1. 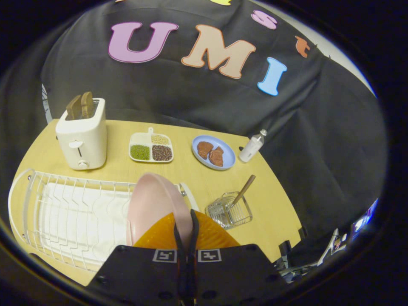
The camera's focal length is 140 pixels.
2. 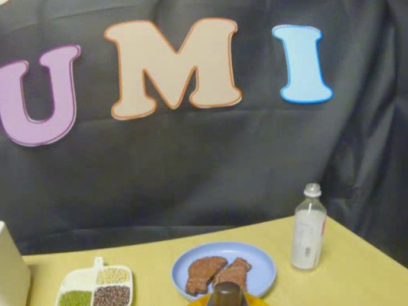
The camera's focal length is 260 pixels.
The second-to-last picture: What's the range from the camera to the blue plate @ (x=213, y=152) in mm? 631 millimeters
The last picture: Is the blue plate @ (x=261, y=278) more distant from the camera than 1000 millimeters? No
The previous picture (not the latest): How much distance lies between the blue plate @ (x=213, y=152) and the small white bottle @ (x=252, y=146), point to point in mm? 191 millimeters
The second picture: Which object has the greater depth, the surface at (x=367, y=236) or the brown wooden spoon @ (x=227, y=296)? The surface at (x=367, y=236)
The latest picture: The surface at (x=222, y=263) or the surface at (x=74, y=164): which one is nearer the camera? The surface at (x=222, y=263)
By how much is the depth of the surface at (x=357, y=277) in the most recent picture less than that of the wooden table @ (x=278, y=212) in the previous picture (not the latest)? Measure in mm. 99 millimeters
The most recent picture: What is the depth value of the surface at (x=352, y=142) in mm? 882 millimeters
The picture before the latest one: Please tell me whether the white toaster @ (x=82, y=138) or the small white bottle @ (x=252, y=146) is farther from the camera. The small white bottle
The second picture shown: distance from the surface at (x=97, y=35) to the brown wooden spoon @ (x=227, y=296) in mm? 827 millimeters
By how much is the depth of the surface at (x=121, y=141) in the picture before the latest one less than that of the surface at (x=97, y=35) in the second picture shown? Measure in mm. 187 millimeters
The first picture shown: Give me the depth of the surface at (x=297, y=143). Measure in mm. 1010 millimeters
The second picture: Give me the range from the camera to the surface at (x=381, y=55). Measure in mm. 854 millimeters
